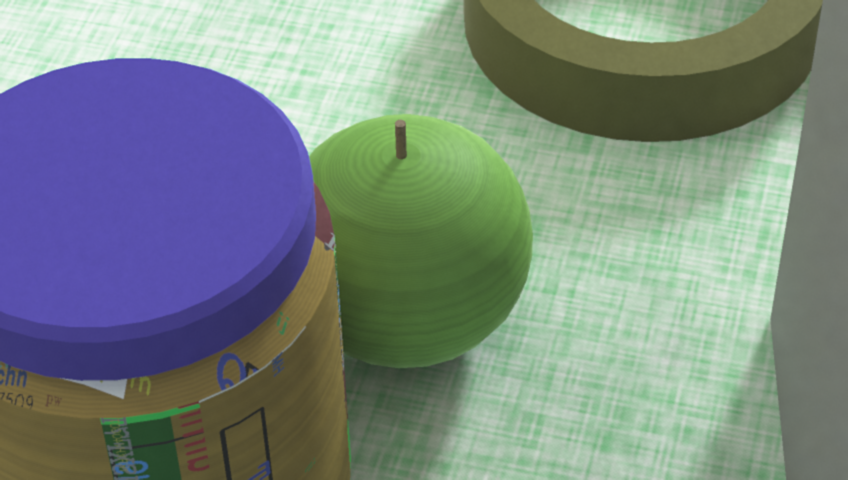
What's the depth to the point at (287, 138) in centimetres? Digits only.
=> 39.6
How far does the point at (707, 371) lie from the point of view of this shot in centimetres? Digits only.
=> 48.2
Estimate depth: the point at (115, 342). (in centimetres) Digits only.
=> 36.3
